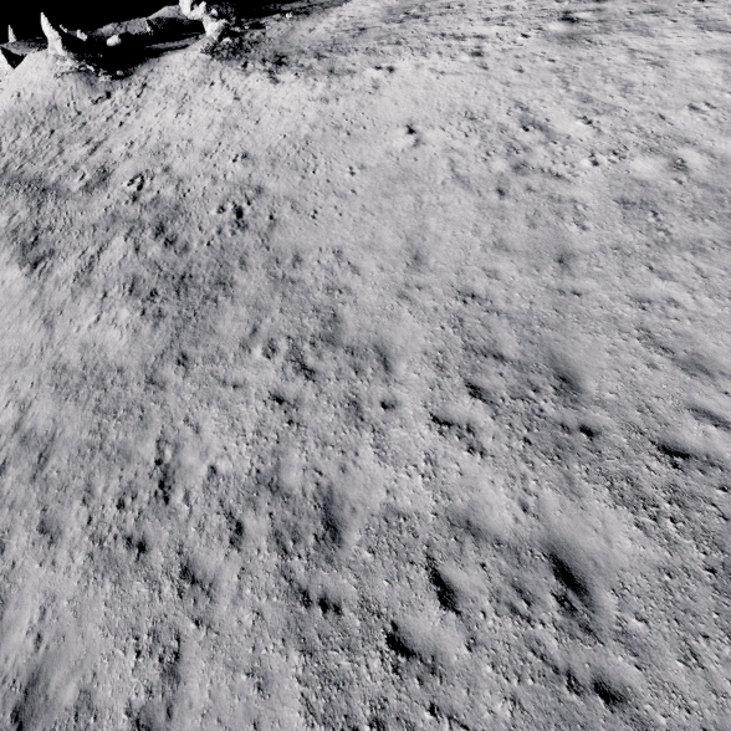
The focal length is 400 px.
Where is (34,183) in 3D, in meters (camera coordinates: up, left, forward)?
(10.83, 19.68, 23.48)

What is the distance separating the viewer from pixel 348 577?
6.95 meters

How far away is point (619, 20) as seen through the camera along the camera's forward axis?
18453mm

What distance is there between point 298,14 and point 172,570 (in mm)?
48502

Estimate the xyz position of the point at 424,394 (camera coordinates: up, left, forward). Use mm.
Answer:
(-666, -1356, 9136)

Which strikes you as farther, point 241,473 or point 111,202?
point 111,202

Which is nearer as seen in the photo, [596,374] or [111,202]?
[596,374]

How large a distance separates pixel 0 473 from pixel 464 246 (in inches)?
558

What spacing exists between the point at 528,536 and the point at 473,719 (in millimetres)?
2697

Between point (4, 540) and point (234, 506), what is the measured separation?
17.9 feet

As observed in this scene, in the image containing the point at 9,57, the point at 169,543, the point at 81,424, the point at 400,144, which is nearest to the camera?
the point at 169,543

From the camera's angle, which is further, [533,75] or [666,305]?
[533,75]

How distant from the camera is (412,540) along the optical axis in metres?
7.16

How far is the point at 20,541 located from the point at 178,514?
3.75 m

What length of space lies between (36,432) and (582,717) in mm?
13518

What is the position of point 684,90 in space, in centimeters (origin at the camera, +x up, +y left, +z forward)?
(990, -1146, 1433)

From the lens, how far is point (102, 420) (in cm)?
1069

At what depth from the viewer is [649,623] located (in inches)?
225

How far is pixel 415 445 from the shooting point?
8.36 meters

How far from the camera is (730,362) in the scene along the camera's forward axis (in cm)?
813

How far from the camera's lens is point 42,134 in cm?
2965

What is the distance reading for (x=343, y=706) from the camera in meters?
5.78

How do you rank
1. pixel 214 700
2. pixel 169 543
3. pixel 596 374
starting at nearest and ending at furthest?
pixel 214 700 < pixel 169 543 < pixel 596 374
